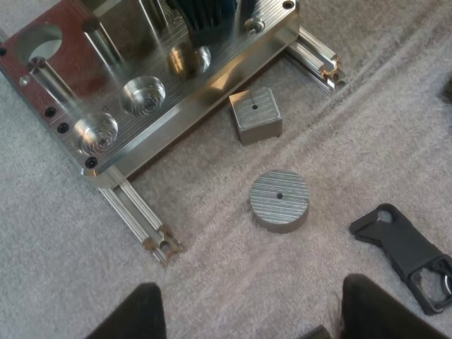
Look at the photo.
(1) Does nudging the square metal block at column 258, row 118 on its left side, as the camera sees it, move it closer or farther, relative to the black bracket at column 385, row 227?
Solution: closer
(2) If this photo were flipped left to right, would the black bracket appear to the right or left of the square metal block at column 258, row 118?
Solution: left
